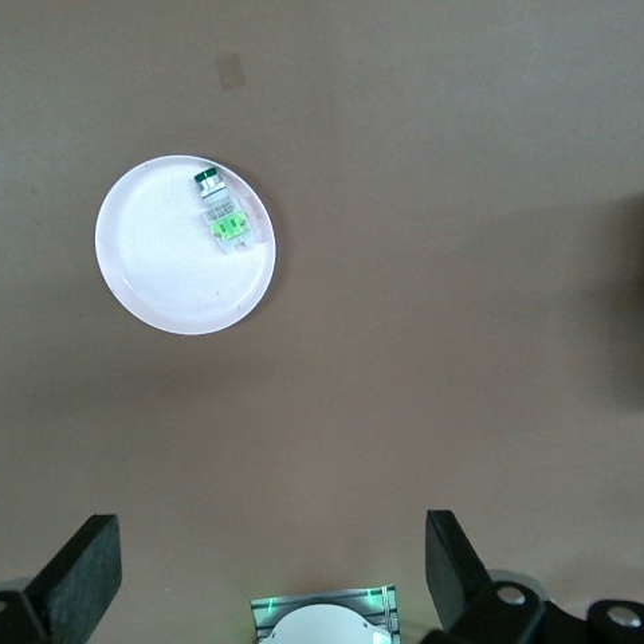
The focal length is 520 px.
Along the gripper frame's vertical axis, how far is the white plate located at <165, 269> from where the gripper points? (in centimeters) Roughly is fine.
up: 9 centimeters
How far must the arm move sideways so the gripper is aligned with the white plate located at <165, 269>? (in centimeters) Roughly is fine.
left: 14 centimeters
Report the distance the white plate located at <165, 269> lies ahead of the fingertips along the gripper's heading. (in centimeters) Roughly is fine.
around 40 centimeters
